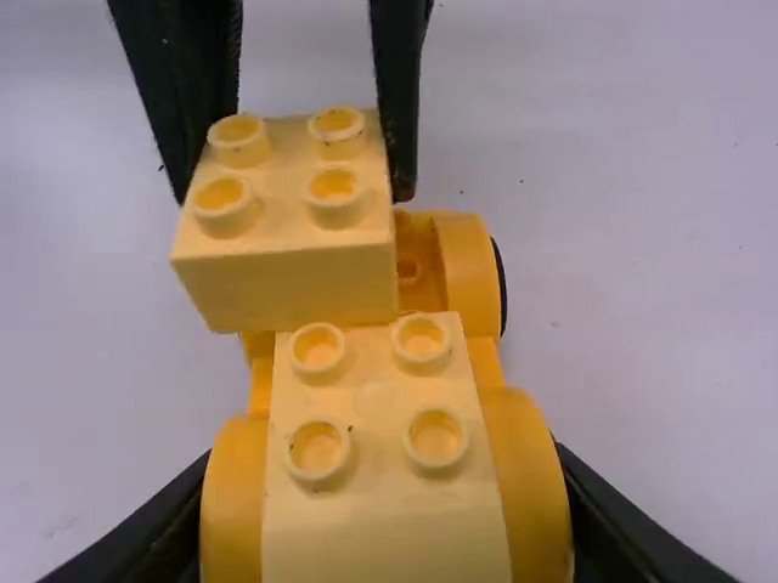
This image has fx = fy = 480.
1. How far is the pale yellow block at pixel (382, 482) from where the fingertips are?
Approx. 1.2 inches
